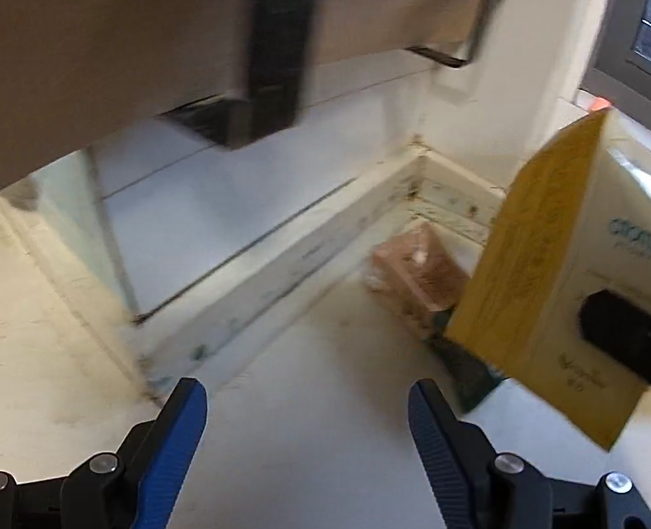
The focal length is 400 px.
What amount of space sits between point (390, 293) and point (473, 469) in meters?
0.162

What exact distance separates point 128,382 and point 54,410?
4.4 cm

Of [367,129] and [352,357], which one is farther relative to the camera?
[367,129]

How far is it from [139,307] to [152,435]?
0.093 meters

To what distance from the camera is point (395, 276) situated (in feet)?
0.751

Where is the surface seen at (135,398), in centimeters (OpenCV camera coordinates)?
(-9.2, 6.4, 17.2)

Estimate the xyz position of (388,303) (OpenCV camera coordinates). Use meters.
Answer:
(0.037, 0.023, 0.237)

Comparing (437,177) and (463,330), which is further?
(437,177)

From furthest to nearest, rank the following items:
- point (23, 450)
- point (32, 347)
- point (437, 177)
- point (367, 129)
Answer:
point (437, 177)
point (367, 129)
point (32, 347)
point (23, 450)

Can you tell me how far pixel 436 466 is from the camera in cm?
9.1

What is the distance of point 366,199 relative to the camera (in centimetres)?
27.0

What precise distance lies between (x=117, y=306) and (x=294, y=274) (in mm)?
103

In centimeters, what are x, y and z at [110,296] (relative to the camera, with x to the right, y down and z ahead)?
(-9.9, 1.4, 16.8)

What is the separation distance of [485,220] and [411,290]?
126 mm

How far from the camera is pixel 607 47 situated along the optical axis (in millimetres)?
356

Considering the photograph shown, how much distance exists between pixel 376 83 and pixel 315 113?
58 mm

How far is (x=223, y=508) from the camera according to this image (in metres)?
0.143

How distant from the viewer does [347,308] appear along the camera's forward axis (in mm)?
229

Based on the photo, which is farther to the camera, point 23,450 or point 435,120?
point 435,120

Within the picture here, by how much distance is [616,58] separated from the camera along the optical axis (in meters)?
0.356

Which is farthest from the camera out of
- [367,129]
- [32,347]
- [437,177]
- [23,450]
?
[437,177]

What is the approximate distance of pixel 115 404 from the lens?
0.549ft

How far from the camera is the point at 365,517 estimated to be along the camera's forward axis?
14.8 cm
